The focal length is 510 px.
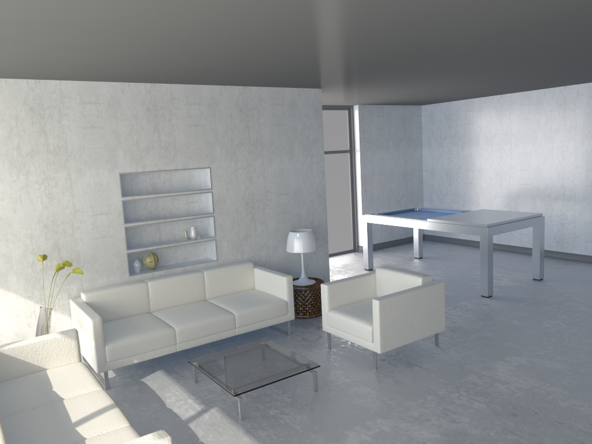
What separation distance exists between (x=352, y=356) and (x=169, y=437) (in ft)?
8.06

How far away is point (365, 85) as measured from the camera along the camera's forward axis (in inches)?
233

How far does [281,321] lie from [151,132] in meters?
2.21

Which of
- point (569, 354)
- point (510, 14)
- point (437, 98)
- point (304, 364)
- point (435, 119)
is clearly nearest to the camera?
point (510, 14)

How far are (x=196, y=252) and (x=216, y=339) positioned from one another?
1.24m

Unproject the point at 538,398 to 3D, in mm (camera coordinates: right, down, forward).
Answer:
(1685, 1223, 3561)

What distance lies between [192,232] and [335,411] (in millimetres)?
2550

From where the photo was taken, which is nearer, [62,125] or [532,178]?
[62,125]

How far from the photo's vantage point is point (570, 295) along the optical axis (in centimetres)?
584

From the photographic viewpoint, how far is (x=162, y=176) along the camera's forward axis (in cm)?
523

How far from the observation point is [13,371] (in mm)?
3468

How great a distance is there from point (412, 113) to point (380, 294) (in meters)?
5.30

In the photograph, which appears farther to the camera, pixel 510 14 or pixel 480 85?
pixel 480 85

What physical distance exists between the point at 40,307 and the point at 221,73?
8.06 ft

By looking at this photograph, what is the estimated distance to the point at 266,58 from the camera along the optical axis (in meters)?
3.90

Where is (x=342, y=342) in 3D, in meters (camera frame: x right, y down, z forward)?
(0.43, 1.12, 4.78)

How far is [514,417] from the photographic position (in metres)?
3.33

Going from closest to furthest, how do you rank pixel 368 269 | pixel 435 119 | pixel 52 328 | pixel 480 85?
1. pixel 52 328
2. pixel 480 85
3. pixel 368 269
4. pixel 435 119

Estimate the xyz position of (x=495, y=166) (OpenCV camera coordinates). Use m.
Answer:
(3.22, -0.89, 8.29)

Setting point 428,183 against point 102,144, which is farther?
point 428,183

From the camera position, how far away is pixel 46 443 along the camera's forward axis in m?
2.62

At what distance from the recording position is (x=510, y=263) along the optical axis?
751 cm

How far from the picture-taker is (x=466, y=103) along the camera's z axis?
8.60 metres
